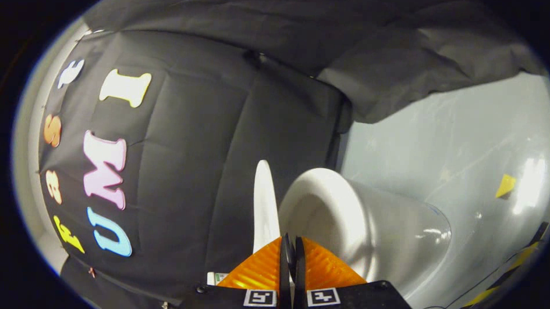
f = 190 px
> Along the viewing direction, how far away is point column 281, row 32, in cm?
56.4 centimeters
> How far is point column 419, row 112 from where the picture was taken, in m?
0.481 meters
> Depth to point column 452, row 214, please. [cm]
29.8 centimeters
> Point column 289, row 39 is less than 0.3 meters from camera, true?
No
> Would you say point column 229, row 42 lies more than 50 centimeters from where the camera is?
Yes
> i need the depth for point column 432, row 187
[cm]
39.1 centimeters
